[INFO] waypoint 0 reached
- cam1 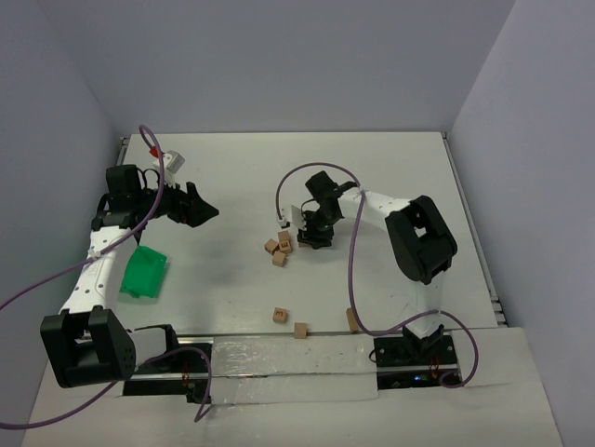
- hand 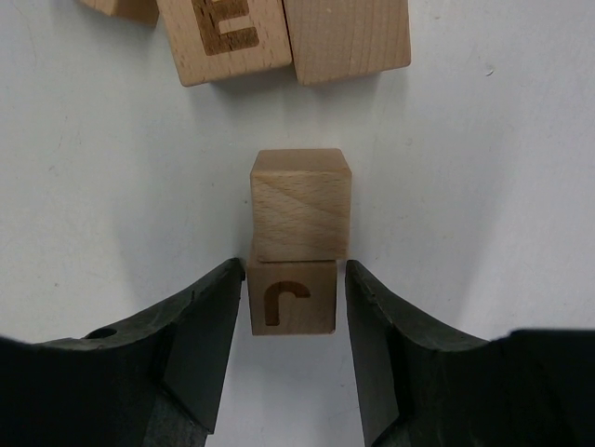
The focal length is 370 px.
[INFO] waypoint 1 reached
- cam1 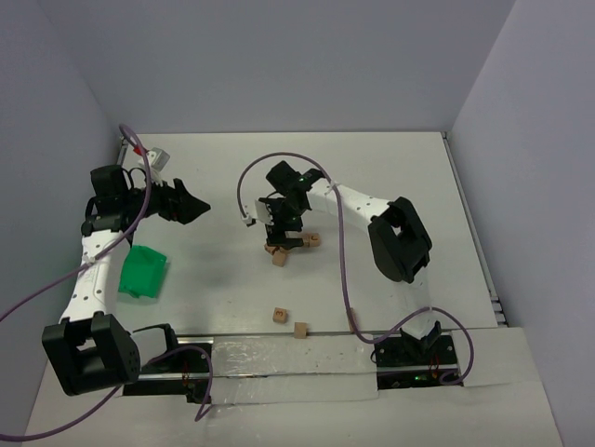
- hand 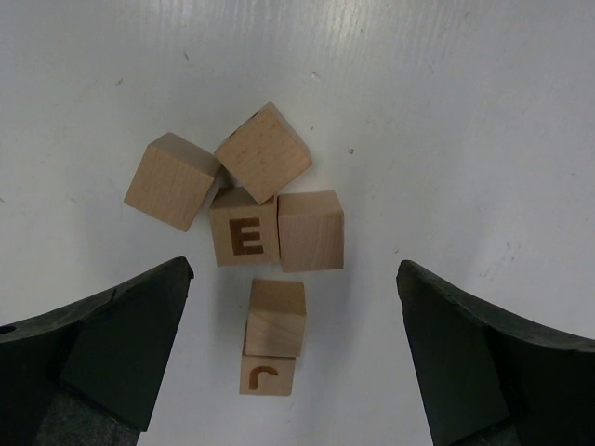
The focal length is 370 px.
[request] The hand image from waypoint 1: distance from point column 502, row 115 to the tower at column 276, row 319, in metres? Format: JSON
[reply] {"result_m": 0.152}
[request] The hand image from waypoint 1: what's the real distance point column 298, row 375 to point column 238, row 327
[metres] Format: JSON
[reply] {"result_m": 0.056}
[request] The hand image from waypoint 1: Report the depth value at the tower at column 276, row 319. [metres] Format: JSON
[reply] {"result_m": 0.185}
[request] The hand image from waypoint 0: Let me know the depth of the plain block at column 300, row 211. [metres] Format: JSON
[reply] {"result_m": 0.108}
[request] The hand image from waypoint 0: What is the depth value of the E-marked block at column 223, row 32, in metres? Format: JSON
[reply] {"result_m": 0.089}
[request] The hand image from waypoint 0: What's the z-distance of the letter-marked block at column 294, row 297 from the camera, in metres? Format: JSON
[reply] {"result_m": 0.122}
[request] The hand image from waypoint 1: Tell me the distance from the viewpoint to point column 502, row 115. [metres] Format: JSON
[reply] {"result_m": 0.179}
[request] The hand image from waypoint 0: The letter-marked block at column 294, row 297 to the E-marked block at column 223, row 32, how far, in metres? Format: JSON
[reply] {"result_m": 0.081}
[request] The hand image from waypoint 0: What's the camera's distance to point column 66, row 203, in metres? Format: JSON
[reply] {"result_m": 0.137}
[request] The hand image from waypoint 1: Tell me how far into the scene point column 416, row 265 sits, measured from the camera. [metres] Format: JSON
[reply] {"result_m": 0.133}
